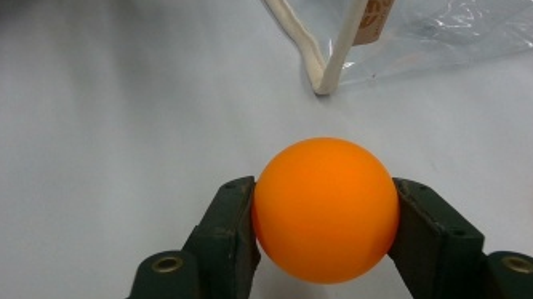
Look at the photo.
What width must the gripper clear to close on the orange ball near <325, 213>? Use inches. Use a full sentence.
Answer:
For the orange ball near <325, 213>, the width is 1.3 inches.
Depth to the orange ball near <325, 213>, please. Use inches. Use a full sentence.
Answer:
The orange ball near <325, 213> appears at a camera distance of 2.8 inches.
